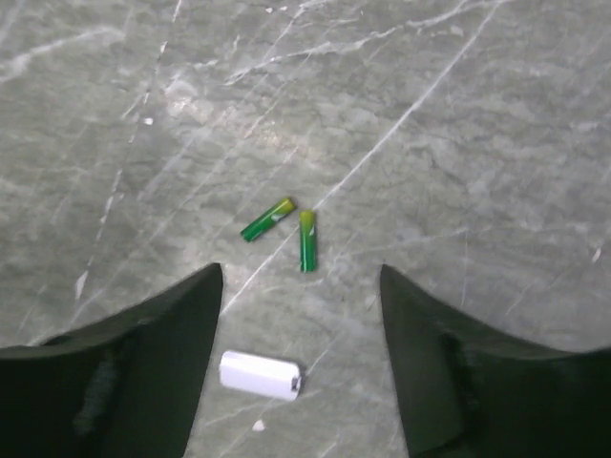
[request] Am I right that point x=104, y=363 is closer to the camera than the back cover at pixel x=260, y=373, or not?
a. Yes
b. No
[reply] a
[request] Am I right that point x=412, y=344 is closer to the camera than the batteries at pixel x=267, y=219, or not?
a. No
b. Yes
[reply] b
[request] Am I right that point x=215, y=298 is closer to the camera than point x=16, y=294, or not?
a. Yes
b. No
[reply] a
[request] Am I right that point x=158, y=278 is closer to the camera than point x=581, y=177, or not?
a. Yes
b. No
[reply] b
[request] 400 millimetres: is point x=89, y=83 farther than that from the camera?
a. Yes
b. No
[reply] b
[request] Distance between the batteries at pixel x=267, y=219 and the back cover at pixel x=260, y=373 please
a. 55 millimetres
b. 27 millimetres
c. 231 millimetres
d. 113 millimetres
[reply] d
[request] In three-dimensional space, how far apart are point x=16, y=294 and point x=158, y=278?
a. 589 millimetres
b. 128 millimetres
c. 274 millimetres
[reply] b
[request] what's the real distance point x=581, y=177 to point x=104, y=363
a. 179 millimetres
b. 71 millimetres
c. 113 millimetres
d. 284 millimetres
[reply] d
